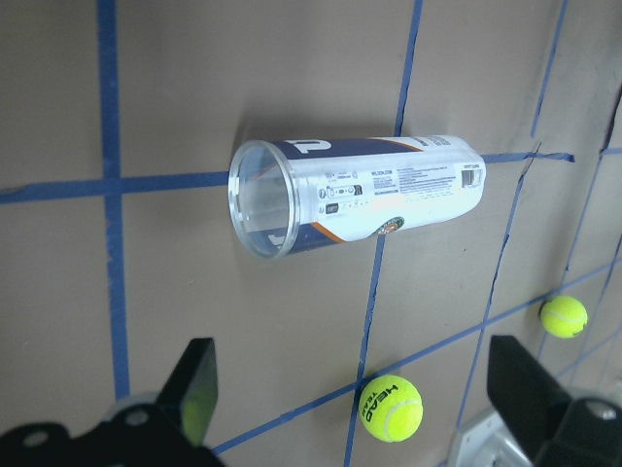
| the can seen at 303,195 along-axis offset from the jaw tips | 11 cm |
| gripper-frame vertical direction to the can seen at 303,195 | up |
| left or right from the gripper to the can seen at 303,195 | left |
